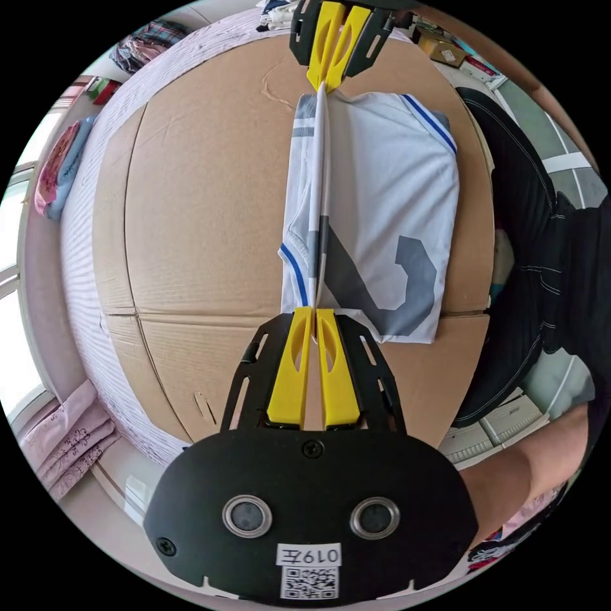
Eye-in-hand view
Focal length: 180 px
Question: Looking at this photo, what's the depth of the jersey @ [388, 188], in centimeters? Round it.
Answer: About 27cm.

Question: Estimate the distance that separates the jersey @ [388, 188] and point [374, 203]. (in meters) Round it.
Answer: About 0.04m.

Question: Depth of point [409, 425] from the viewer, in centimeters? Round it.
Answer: About 41cm.

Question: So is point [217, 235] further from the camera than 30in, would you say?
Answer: No.

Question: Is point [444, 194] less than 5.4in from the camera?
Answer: No.

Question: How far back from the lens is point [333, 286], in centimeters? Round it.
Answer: About 33cm.

